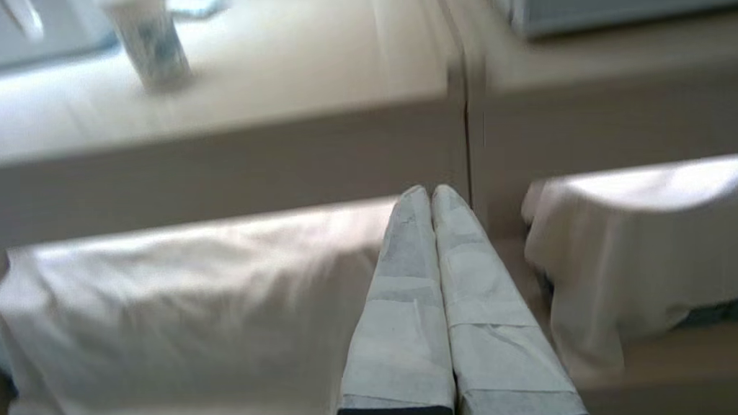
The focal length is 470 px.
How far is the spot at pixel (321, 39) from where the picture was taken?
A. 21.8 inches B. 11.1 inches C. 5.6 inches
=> A
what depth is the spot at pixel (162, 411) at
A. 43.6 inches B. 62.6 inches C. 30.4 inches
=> C
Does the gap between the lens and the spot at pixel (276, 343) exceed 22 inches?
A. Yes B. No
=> A
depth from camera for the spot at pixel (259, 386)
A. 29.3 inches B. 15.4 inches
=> A
